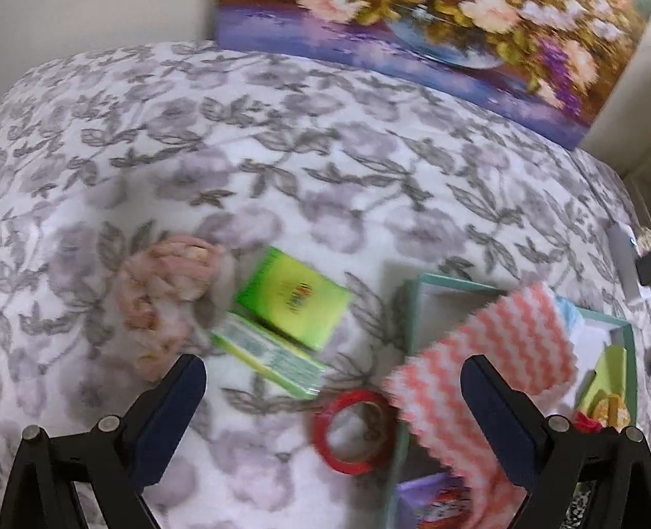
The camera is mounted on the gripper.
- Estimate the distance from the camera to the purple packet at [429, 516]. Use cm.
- ~13.4 cm
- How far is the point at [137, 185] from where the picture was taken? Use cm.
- ~23.7 cm
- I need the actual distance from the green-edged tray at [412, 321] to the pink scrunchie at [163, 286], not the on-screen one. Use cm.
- ~16.4 cm
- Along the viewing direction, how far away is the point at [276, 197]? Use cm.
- ~25.7 cm
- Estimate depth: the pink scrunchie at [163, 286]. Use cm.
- ~18.1 cm
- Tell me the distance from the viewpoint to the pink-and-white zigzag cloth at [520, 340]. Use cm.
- ~19.1 cm
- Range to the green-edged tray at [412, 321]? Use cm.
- ~20.2 cm
